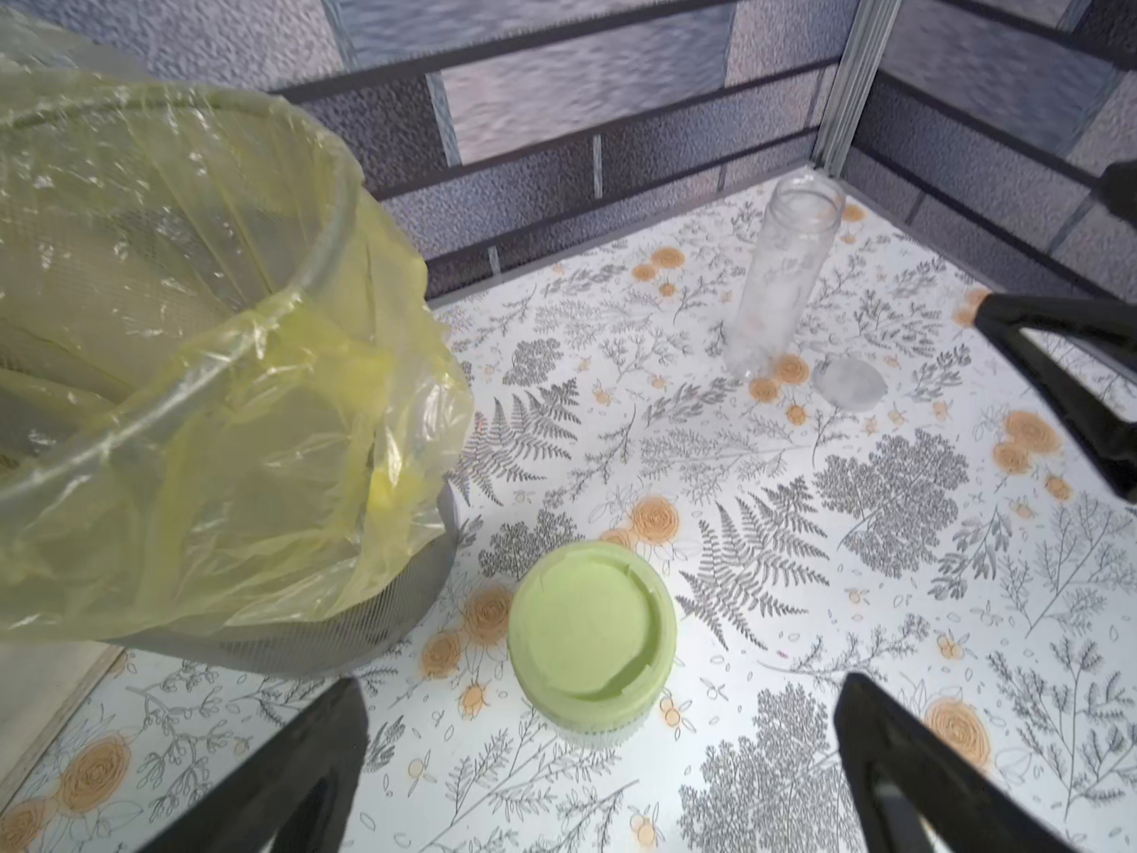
**Question:** the lime-lidded jar located at (593, 641), width
Roughly is fine. Don't use digits.
**Answer:** eight centimetres

**Question:** Is the bin located at (362, 627) nearer the camera than the lime-lidded jar located at (593, 641), or is it the reverse?
**Answer:** the lime-lidded jar

